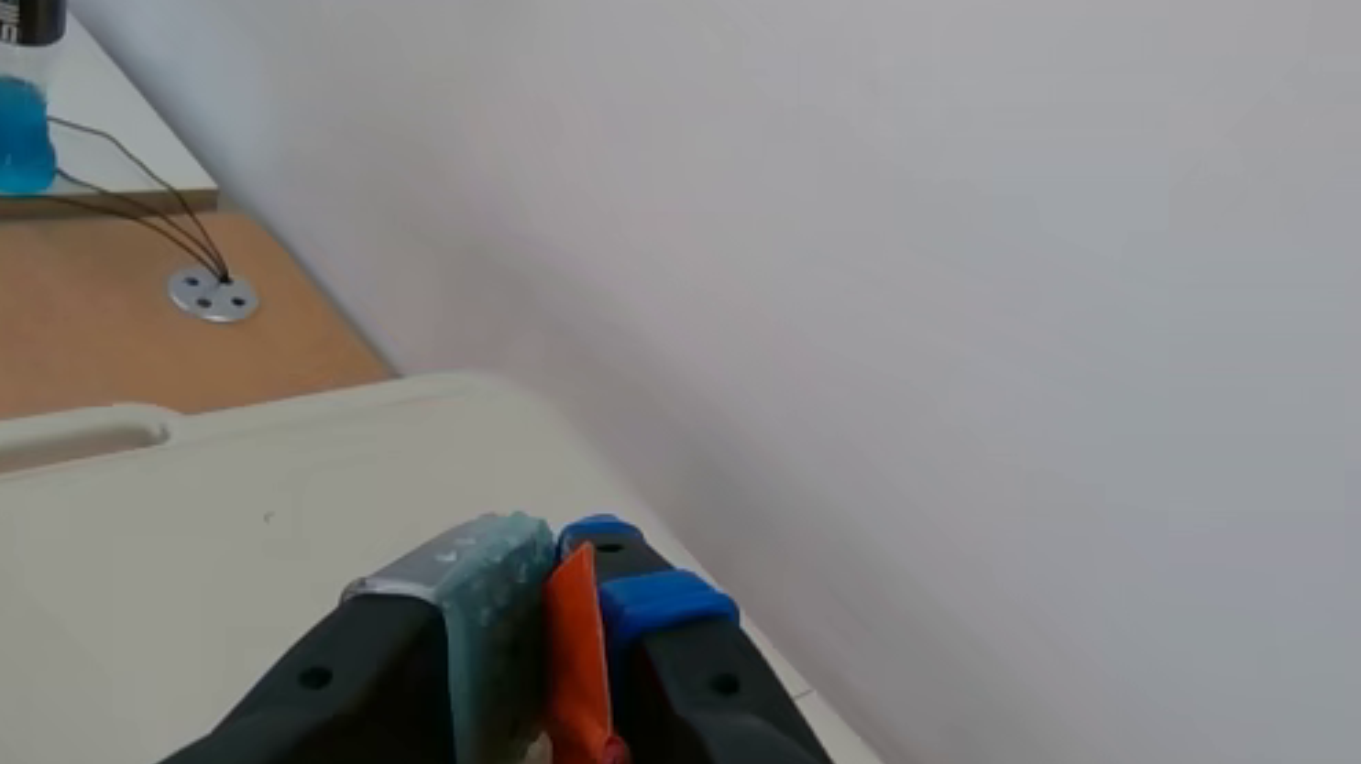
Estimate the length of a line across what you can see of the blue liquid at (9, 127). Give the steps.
True size ≈ 8.9 cm
Edge pixels: (9, 78), (9, 191)
Apparent size = 191 - 78 = 113 px
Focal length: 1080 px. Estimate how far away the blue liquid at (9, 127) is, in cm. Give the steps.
Depth = focal length * true size / apparent size = 1080 * 8.9 / 113 = 85.1 cm
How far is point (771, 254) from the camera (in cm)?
66.5
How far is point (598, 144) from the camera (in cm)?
73.2
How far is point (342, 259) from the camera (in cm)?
95.9
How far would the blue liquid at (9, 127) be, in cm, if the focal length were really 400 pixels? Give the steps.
Depth = focal length * true size / apparent size = 400 * 8.9 / 113 = 31.5 cm
